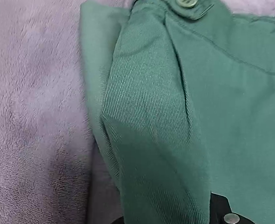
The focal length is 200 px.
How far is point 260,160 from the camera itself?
13.7 centimetres

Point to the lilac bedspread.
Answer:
[1, 99]

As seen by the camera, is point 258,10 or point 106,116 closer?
point 106,116

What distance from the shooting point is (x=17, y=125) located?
13.1 cm

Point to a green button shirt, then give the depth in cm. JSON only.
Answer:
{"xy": [248, 112], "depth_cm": 14.4}

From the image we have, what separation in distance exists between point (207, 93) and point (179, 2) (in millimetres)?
74

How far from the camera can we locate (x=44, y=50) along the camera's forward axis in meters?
0.147

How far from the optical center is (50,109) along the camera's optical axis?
14.0 centimetres

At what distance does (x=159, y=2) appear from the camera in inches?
5.44

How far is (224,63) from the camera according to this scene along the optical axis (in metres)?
0.147

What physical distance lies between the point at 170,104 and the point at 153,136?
0.019 m

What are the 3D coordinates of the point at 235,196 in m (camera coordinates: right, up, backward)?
(0.071, -0.063, -0.128)

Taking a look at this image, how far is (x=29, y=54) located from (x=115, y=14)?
7.5 cm

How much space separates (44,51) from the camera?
147 mm

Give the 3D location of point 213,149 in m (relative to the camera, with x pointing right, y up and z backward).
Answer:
(0.053, -0.026, -0.134)

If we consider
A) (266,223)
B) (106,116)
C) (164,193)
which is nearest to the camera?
(164,193)

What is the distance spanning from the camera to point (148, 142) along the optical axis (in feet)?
0.289

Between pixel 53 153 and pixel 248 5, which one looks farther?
pixel 248 5

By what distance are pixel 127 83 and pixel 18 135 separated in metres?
0.093
